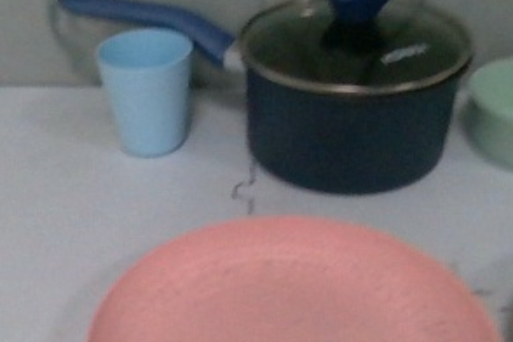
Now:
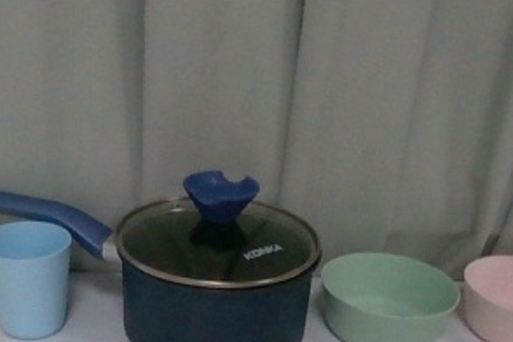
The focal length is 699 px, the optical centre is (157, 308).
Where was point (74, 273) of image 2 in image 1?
[194, 87]
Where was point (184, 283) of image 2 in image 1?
[313, 90]
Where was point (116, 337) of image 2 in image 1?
[238, 154]
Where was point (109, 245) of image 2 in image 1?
[232, 52]
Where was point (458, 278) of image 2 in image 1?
out of view
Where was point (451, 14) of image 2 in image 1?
out of view
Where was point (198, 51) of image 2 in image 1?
out of view
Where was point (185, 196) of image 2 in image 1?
out of view
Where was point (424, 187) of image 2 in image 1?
out of view
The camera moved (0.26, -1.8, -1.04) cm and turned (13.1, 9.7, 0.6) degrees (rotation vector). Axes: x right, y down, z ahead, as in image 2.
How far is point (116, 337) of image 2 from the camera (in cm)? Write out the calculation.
Match in image 1: (238, 154)
Lens distortion: small
Without the rotation = (238, 154) rotated by (-13.1, -9.7, -0.6) degrees = (118, 317)
Parallax in y = 317 - 337 = -20 px
Pixels from centre = 317 - 308 = 9 px
Depth = (focal length * move down - pixels from centre * move ahead) / parallax = (699 * (-1.8) - 9 * (-1.04)) / (-20) = (-1258.2 - (-9.36)) / (-20) = -1248.84 / (-20) = 62.4 cm
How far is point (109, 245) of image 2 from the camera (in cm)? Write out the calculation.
Match in image 1: (232, 52)
Lens distortion: small
Without the rotation = (232, 52) rotated by (-13.1, -9.7, -0.6) degrees = (110, 223)
Parallax in y = 223 - 245 = -22 px
Pixels from centre = 223 - 308 = -85 px
Depth = (focal length * move down - pixels from centre * move ahead) / parallax = (699 * (-1.8) - (-85) * (-1.04)) / (-22) = (-1258.2 - 88.4) / (-22) = -1346.6 / (-22) = 61.2 cm
